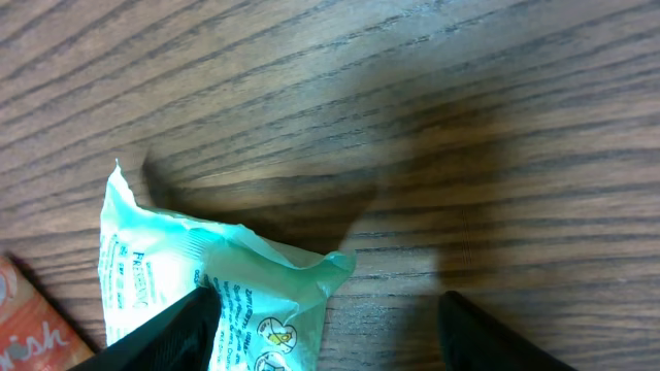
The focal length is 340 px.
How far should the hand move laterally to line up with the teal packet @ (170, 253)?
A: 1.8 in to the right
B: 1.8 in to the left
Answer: B
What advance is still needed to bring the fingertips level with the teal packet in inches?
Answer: 0.3 in
